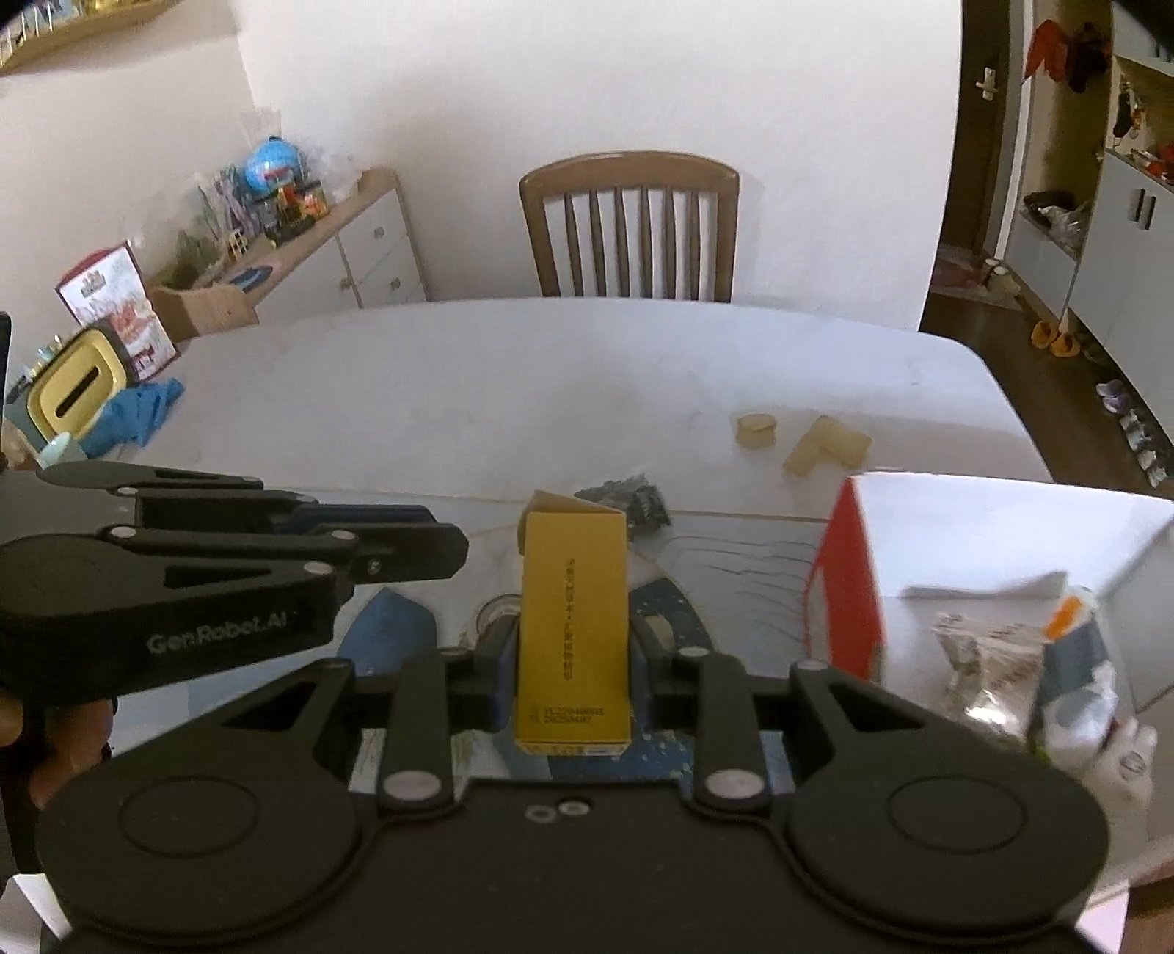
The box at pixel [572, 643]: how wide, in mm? 26mm
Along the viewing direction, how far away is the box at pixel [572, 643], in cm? 12.8cm
